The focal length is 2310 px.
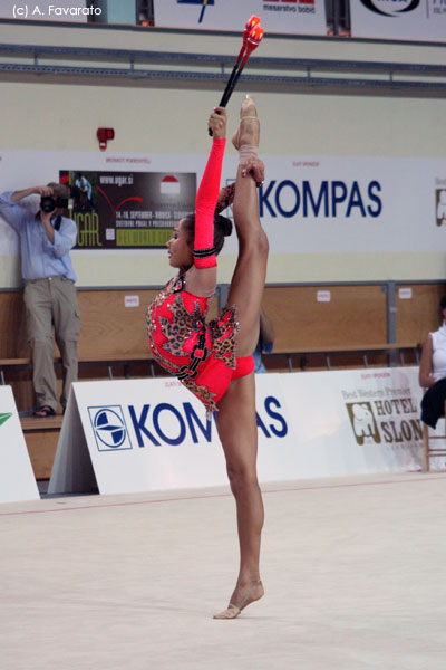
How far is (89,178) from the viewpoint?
2006 cm

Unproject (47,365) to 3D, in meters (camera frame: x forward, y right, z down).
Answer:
(18.69, -1.42, 0.25)

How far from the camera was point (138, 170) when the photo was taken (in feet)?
67.2

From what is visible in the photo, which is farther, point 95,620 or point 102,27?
point 102,27

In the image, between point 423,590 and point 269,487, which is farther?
point 269,487

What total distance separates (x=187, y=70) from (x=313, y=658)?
13846 mm

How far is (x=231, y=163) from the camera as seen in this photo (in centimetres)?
2108

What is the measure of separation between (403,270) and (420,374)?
4448 mm

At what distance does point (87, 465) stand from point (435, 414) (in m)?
2.89

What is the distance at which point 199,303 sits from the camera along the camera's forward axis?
864 cm

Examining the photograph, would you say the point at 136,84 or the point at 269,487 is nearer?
the point at 269,487

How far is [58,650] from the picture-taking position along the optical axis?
25.4ft

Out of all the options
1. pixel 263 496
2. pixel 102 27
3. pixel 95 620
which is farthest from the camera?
pixel 102 27

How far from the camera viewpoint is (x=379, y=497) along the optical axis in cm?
1524

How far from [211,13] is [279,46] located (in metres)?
1.20

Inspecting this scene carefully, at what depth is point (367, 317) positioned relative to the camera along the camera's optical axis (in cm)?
2231

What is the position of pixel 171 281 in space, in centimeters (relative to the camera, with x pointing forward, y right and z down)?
(888, -20, -20)

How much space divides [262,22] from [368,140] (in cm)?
218

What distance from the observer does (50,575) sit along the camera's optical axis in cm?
1066

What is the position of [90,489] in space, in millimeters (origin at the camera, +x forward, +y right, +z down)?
(16484, -941, 1100)

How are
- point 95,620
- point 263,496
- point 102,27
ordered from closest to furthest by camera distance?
point 95,620, point 263,496, point 102,27

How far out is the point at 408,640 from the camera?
777 centimetres

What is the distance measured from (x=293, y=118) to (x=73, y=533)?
922 centimetres
